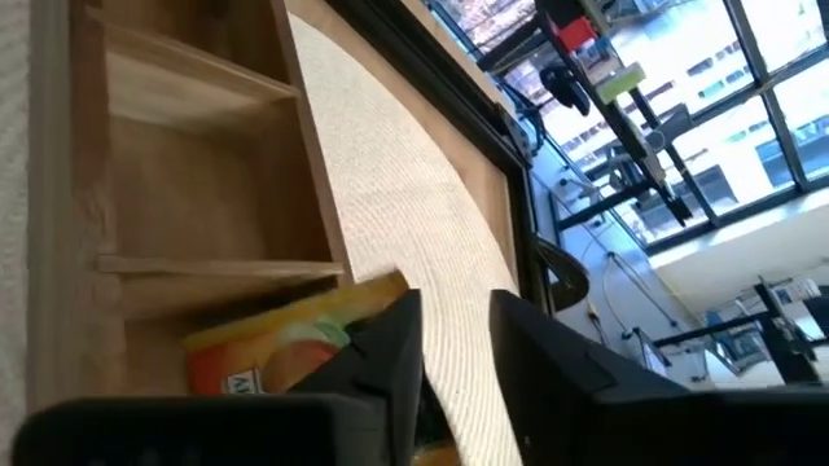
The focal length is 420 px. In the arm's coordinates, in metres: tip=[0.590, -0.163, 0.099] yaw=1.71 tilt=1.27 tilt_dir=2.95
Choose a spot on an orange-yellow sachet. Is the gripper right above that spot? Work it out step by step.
Orange-yellow sachet: at (292, 342)
Spot straight below the gripper: (262, 405)
Error right in the image ≈ -0.017 m, after correcting for the viewing angle (in raw pixels, the point is right of the landing spot)
Error up in the image ≈ 0.002 m
Image right, in the arm's axes = (cos(yaw), sin(yaw)) = (cos(1.71), sin(1.71)) = (-0.139, 0.990)
Image up, in the arm's axes = (-sin(yaw), cos(yaw)) = (-0.990, -0.139)
Move = error right × image right + error up × image up = -0.017 × (-0.139, 0.990) + 0.002 × (-0.990, -0.139) = (0.000, -0.017) m
Goal = tip + move = (0.590, -0.163) + (0.000, -0.017) = (0.590, -0.180) m
Length of the move = √(0.000² + (-0.017)²) = 0.017 m
Lined up (within 0.02 m)? 0.017 < 0.02, so yes
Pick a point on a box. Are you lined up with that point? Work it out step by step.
Box: at (196, 155)
Spot straight below the gripper: (262, 405)
Error right in the image ≈ -0.065 m
Error up in the image ≈ 0.077 m
Image right, in the arm's axes = (cos(yaw), sin(yaw)) = (cos(1.71), sin(1.71)) = (-0.139, 0.990)
Image up, in the arm's axes = (-sin(yaw), cos(yaw)) = (-0.990, -0.139)
Move = error right × image right + error up × image up = -0.065 × (-0.139, 0.990) + 0.077 × (-0.990, -0.139) = (-0.067, -0.075) m
Goal = tip + move = (0.590, -0.163) + (-0.067, -0.075) = (0.523, -0.238) m
Length of the move = √((-0.067)² + (-0.075)²) = 0.101 m
Lined up (within 0.02 m)? 0.101 ≥ 0.02, so no
